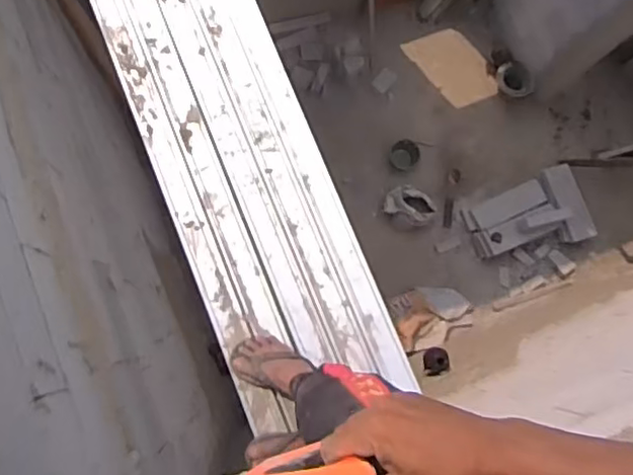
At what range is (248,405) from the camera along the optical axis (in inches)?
58.14

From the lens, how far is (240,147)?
158.9cm

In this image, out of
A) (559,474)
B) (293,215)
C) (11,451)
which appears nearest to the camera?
(559,474)

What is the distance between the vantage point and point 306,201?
1.583 meters

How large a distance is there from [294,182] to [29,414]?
2.749 feet

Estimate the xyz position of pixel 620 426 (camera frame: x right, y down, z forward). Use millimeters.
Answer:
(834, 522, 1813)

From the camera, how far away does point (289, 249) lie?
1.556 metres

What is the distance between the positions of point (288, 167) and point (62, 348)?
692 mm

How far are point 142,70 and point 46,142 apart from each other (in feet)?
1.548

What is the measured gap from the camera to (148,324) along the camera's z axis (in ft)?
7.770

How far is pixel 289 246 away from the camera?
155.7 cm

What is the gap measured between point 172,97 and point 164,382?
1129 mm

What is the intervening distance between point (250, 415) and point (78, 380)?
1.336 feet

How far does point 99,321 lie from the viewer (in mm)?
1711

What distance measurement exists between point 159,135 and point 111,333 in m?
0.634

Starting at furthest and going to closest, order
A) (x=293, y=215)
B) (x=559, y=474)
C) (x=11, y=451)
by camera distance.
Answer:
(x=293, y=215) > (x=11, y=451) > (x=559, y=474)

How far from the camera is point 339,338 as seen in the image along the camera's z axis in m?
1.523

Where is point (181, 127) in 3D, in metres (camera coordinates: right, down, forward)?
(-0.352, -0.286, 1.576)

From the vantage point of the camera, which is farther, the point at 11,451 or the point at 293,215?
the point at 293,215

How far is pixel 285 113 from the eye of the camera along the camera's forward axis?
5.301ft

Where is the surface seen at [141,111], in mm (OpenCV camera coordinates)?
(-459, -327, 1575)

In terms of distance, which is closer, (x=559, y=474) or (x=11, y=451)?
(x=559, y=474)
